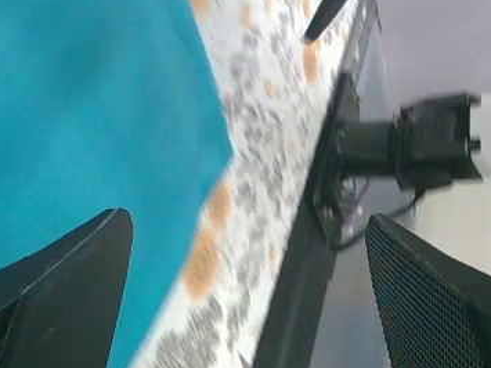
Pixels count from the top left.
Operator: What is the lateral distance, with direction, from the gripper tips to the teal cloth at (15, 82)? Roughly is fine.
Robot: 81 mm left
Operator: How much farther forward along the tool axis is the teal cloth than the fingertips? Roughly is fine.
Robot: 59 mm
